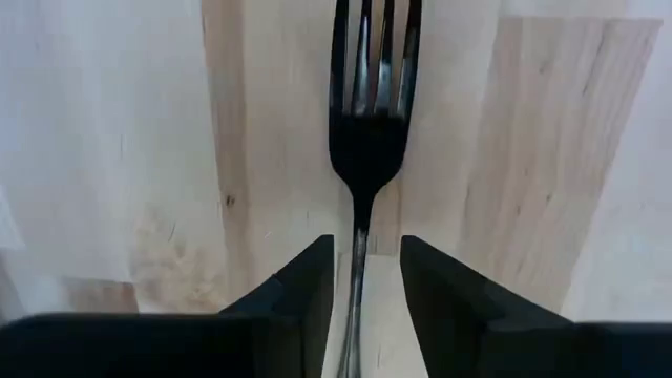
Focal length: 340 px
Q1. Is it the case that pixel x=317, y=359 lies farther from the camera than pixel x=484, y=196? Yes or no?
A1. No

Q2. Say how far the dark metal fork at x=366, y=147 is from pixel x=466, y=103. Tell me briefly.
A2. Straight line: 3.4 cm.

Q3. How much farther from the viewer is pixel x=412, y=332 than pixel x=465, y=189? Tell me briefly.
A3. Roughly 2.4 cm.

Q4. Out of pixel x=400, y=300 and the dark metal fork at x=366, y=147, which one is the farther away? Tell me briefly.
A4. Pixel x=400, y=300, it's more distant.

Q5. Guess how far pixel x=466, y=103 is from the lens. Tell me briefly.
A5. About 10.5 cm from the camera.

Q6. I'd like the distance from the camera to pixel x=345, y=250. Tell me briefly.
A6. The depth is 12.8 cm.

